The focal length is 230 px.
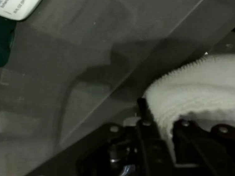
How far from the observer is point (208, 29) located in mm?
155

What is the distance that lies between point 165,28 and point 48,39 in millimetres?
134

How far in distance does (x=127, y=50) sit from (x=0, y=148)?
19.2 cm

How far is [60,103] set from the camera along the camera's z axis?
0.20m

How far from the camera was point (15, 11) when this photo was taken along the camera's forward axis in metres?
0.25

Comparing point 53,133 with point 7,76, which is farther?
point 7,76

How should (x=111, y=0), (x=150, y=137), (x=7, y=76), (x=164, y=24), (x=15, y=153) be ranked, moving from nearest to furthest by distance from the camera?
(x=150, y=137) → (x=164, y=24) → (x=111, y=0) → (x=15, y=153) → (x=7, y=76)

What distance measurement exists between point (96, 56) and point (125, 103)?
0.04 m

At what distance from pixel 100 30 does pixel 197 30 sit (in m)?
0.07

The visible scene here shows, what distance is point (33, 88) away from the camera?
23.4 cm

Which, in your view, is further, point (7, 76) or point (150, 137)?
point (7, 76)

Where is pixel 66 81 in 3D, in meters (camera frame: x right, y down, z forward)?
(-0.045, -0.005, 0.199)

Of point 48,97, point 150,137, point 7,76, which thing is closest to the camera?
point 150,137

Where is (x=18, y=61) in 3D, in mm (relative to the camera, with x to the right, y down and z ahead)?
(-113, -30, 261)

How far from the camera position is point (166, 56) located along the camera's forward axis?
0.16 m

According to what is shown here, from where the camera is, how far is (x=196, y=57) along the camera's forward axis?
6.97 inches

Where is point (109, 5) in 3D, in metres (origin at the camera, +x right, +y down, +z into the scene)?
(-0.006, -0.065, 0.180)

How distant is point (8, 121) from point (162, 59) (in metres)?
0.19

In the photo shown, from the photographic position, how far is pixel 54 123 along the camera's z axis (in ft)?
0.66

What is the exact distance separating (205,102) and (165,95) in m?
0.02

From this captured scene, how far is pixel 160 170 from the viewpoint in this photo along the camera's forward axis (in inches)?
3.26

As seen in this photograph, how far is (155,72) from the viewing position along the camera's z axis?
0.17 metres

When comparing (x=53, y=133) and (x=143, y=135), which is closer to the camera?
(x=143, y=135)
